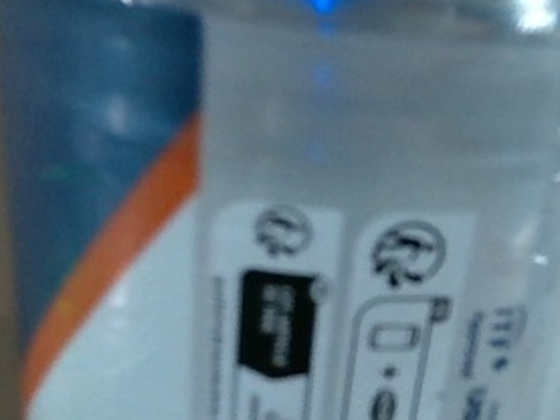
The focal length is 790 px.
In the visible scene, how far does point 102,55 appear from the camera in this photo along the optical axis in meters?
0.083

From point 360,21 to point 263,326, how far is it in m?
0.032

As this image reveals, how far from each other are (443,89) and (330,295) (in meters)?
0.024

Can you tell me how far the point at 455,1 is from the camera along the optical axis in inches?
3.16

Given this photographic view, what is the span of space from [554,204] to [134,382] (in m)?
0.052

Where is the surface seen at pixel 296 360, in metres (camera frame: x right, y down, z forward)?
(0.002, 0.015, 0.081)

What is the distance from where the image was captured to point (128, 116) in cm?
8.1

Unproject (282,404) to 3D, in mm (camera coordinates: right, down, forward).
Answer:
(0, 20, 82)

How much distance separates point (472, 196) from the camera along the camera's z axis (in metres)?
0.081

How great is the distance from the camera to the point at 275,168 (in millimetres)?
76

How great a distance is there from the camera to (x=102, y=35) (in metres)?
0.083

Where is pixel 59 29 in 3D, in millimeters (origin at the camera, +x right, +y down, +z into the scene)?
(-24, -20, 88)

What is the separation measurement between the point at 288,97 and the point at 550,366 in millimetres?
51

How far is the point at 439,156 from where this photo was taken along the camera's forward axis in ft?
0.258

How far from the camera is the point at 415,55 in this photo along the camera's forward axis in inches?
2.98

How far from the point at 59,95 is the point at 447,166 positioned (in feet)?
0.142

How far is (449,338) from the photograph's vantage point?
8.4 centimetres
